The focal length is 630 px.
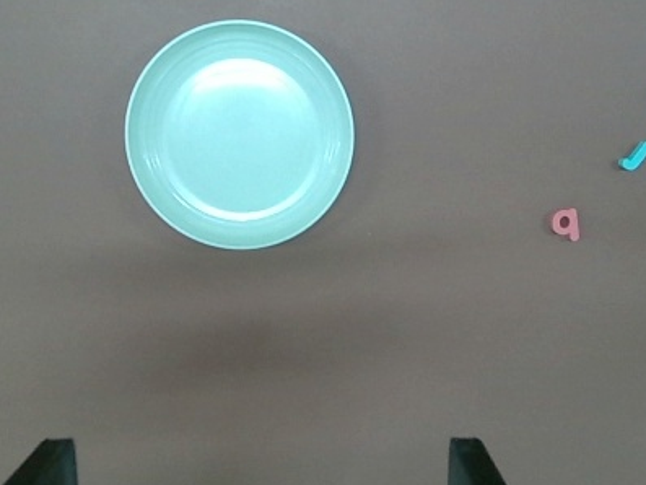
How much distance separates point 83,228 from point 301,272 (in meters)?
0.20

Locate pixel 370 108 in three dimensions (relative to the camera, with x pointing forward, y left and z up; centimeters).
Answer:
(57.2, -4.3, 12.3)

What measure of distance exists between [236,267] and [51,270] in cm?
17.1

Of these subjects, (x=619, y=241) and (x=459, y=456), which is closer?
(x=459, y=456)

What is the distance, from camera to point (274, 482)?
64.3 centimetres

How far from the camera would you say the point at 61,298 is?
582 millimetres

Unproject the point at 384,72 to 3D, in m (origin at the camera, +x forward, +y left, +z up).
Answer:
(0.566, -0.056, 0.154)

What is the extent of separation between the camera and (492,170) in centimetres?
59.6

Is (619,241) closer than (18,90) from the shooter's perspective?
No

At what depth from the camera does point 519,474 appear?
66.8cm

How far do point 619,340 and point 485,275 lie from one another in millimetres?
159

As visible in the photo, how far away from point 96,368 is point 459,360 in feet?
1.16

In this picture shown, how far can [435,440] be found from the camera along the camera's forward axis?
65.1 cm

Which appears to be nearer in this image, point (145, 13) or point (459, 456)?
point (459, 456)

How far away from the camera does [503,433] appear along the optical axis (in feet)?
2.15

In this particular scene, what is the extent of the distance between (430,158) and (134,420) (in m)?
0.38

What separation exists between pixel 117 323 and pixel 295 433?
20.5cm

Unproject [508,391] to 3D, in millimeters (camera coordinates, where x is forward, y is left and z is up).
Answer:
(647, -186, -149)

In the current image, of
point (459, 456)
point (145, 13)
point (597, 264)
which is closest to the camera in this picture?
point (459, 456)

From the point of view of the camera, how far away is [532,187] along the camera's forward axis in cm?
60.3

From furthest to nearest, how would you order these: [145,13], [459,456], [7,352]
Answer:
[7,352] > [145,13] > [459,456]

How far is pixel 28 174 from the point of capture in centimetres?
55.5

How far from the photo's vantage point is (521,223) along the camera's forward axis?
0.61 meters
